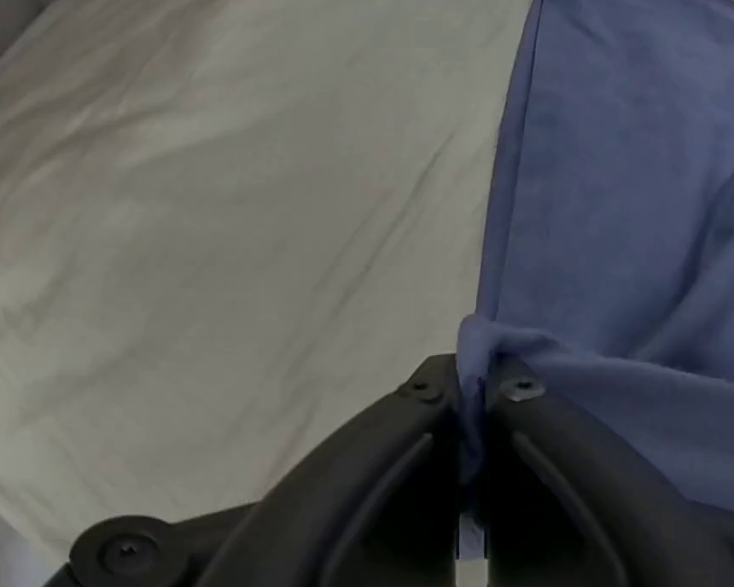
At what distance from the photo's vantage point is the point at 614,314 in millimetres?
203

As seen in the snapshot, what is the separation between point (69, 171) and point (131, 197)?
5.9cm

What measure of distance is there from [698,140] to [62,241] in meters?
0.384

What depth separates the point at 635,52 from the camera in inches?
10.58

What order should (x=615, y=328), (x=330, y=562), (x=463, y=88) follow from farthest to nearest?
(x=463, y=88)
(x=615, y=328)
(x=330, y=562)

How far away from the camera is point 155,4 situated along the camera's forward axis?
0.337 meters

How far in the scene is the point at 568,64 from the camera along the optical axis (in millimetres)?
270

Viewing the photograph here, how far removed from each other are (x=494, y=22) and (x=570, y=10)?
0.063 m

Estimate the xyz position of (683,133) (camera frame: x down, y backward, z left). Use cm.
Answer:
(-9.0, -24.0, -19.2)

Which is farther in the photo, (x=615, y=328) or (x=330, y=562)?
(x=615, y=328)

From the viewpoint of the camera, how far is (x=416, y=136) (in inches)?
10.21

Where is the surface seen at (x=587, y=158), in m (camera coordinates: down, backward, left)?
(-0.072, -0.242, -0.122)

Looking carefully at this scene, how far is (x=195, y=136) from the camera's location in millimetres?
275

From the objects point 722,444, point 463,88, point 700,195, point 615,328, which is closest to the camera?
point 722,444

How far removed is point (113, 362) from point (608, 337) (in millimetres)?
229

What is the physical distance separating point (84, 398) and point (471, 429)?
20.1cm

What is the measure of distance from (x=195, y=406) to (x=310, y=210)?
4.39 inches

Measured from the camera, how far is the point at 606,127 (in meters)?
0.248

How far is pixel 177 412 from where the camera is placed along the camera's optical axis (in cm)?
21.2

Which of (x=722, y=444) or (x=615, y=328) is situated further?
(x=615, y=328)

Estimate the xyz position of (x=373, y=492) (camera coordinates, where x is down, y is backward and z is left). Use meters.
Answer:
(0.031, -0.073, 0.000)

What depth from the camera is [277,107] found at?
0.277 meters

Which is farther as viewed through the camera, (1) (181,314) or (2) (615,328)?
(1) (181,314)
